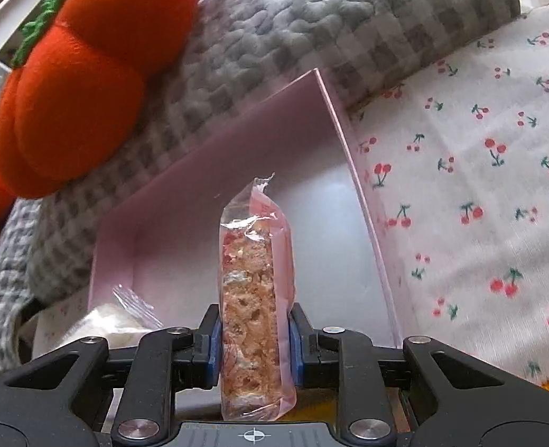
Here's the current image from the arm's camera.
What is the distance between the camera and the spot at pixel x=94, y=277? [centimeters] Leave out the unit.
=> 33.0
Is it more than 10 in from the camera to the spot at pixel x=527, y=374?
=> No
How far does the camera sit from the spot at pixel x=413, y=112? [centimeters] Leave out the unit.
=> 24.9
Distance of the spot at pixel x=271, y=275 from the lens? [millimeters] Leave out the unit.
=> 125
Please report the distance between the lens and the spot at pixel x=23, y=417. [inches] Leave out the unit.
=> 2.0
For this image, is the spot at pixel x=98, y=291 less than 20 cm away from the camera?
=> No
